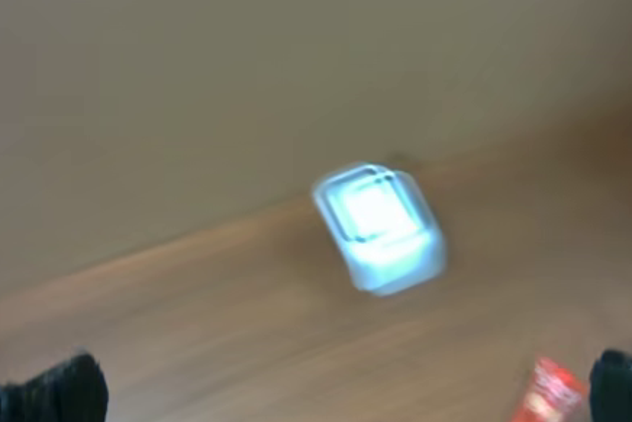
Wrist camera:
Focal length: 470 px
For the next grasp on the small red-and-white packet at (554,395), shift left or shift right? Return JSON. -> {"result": "right"}
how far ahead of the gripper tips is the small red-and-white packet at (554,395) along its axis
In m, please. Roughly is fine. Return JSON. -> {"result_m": 0.26}
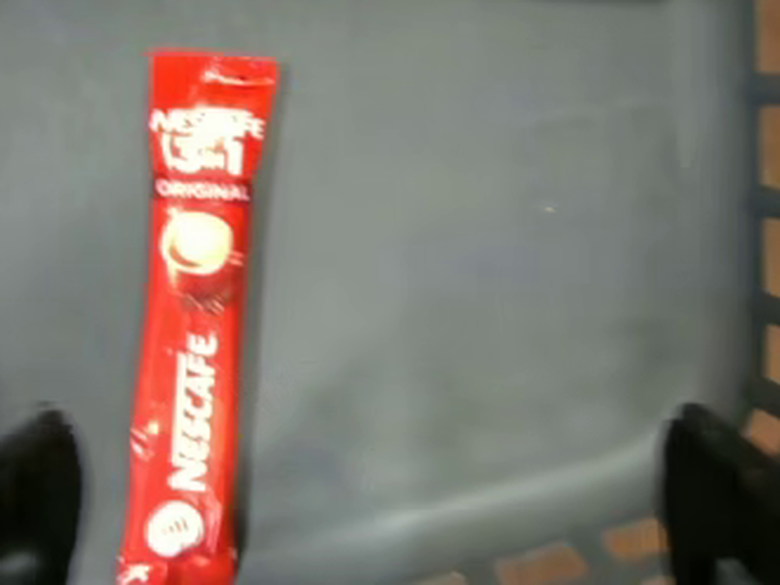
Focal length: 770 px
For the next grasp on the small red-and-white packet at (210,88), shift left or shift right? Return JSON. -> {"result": "left"}
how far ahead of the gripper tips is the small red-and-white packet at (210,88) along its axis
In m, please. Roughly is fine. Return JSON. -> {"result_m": 0.13}
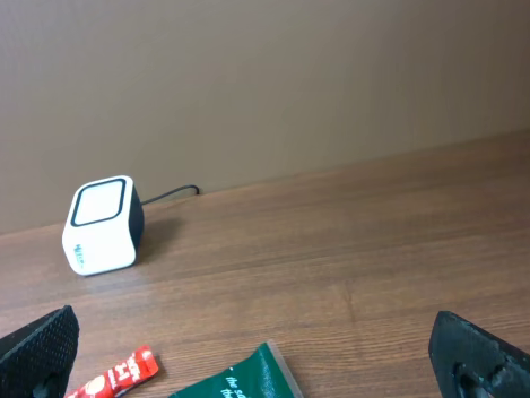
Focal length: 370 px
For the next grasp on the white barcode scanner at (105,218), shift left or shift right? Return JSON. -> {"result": "left"}
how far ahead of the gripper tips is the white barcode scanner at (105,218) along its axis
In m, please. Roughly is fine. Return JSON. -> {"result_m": 0.34}
